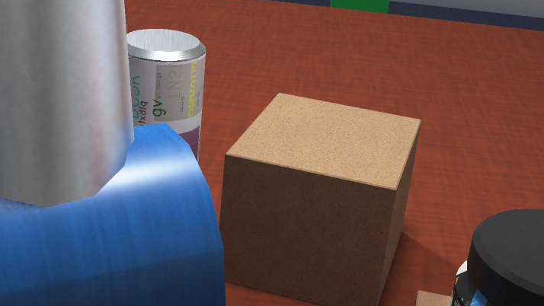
Q1. Need to know the nearer one: point (411, 295) or point (460, 112).
A1. point (411, 295)

Q2. how far is it point (460, 112) to the box seen at (317, 202)
Measure in centimeters.
A2. around 39.1cm

Q3. Compute the depth of the box seen at (317, 202) in camera coordinates. Measure in centimeters.
A3. around 48.2cm

Q4. Given 200cm, is point (282, 27) nearer the camera than that? Reply YES or NO.
A4. YES

Q5. What's the as-the-crow-flies distance from point (412, 186) to point (229, 277)? Measure in centimeters.
A5. around 21.0cm

Q6. How far into the scene is point (229, 277), counting from the camera? Measure in centimeters.
A6. around 51.8cm

